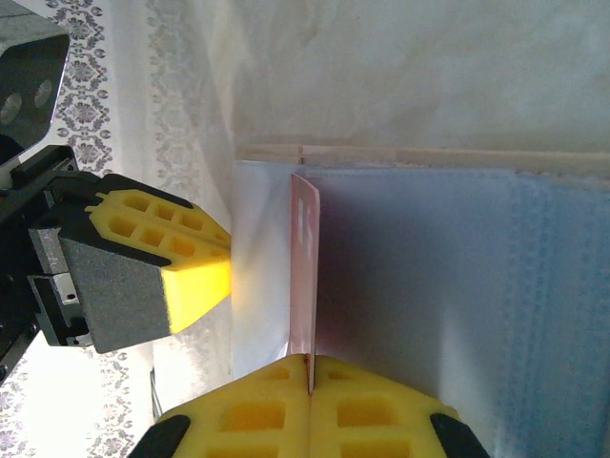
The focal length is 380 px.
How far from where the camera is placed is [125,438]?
2.037 feet

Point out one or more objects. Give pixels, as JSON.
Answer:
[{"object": "credit card", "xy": [303, 277]}]

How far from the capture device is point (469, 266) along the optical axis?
0.07 m

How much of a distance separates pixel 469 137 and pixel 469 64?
0.044ft

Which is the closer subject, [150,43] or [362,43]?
[362,43]

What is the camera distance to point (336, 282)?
99 mm

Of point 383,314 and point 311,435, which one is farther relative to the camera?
point 383,314

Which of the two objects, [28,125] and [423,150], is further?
[28,125]

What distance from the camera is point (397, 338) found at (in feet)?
0.27

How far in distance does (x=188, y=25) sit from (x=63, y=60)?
0.13 meters

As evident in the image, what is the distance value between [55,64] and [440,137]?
13.7 centimetres

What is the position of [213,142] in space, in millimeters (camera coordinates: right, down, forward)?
(-53, -52, 214)

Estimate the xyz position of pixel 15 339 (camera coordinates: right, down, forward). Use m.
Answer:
(-0.106, 0.039, 0.136)

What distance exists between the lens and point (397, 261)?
0.08 meters

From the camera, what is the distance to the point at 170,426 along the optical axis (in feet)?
0.20

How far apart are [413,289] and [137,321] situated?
115mm

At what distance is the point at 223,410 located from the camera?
6.6 cm

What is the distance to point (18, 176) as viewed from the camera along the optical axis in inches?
6.08
